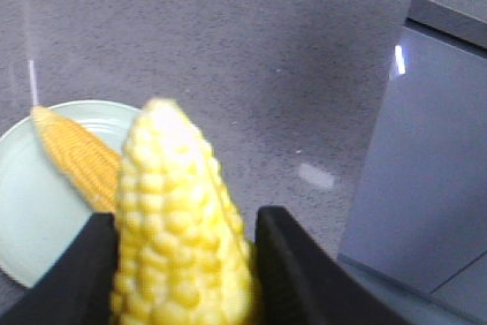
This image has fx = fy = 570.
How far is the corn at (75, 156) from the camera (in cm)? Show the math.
True size ≈ 4.2 cm
Opposite edges: (61, 169), (98, 138)
Size in the image = √((98 - 61)² + (169 - 138)²) = 48 px
Depth = focal length · true size / size in the image = 570 · 4.2 / 48 = 49.9 cm
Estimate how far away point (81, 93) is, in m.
0.600
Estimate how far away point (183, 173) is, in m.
0.103
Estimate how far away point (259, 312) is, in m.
0.078
